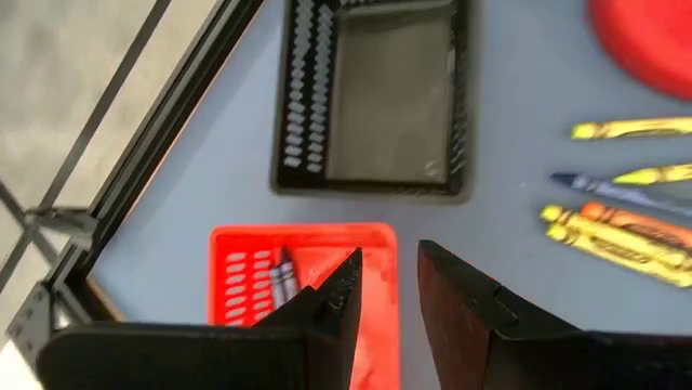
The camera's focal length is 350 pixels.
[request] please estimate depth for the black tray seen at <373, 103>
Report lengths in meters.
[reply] 0.243 meters
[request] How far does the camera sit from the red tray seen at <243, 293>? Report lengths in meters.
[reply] 0.231 meters
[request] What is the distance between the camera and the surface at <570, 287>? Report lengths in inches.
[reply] 7.9 inches
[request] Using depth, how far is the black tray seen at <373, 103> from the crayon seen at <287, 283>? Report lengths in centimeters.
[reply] 13.9 centimeters
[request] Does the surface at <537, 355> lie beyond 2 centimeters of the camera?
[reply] yes
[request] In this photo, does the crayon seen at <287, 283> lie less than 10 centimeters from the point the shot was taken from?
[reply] no
